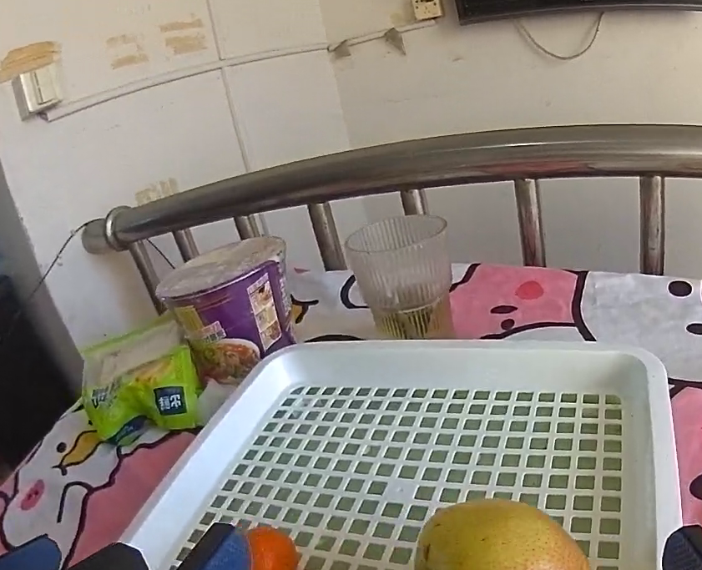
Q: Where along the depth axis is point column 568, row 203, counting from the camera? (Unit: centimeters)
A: 150.4 cm
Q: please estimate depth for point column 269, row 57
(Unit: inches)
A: 56.5 in
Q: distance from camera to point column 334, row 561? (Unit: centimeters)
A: 25.4 cm
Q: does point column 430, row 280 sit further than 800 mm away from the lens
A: no
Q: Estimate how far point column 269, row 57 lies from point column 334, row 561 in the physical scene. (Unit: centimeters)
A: 147.0 cm
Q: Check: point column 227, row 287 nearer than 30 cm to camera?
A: no
